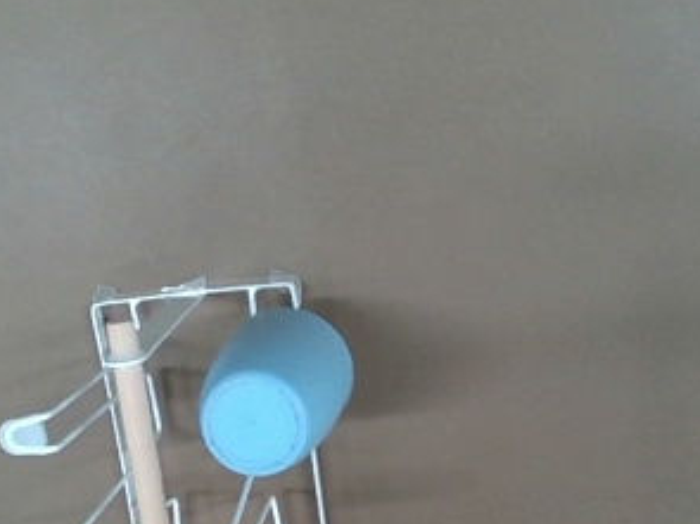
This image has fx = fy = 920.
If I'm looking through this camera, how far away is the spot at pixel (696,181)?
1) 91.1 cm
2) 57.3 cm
2
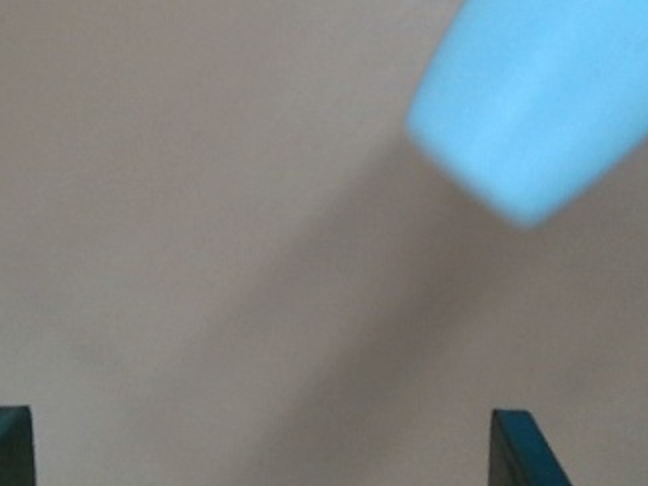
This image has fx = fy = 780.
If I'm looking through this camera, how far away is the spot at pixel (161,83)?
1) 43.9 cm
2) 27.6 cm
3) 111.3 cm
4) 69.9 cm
4
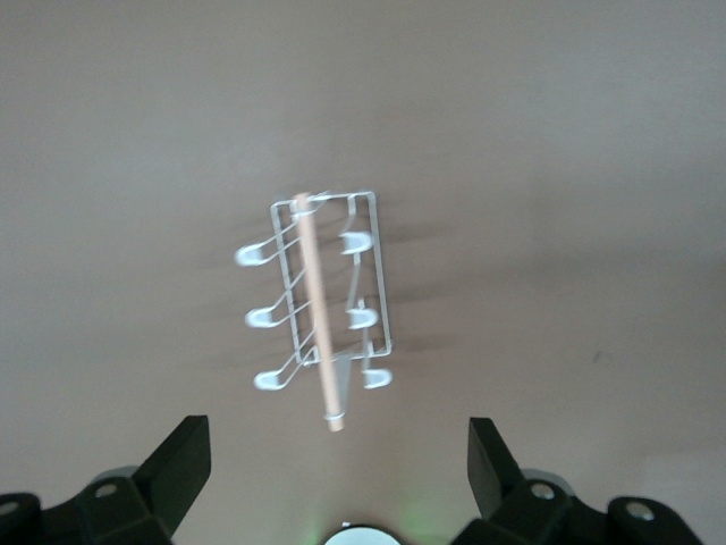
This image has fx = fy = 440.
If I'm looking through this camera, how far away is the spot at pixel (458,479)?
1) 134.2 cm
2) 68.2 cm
2
